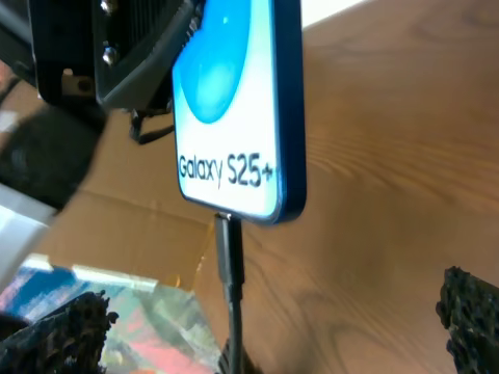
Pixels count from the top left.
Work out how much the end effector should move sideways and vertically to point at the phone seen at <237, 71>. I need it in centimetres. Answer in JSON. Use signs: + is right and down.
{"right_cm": -0.5, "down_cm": -6.2}

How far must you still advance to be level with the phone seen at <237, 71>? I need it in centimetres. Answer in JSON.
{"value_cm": 2.1}

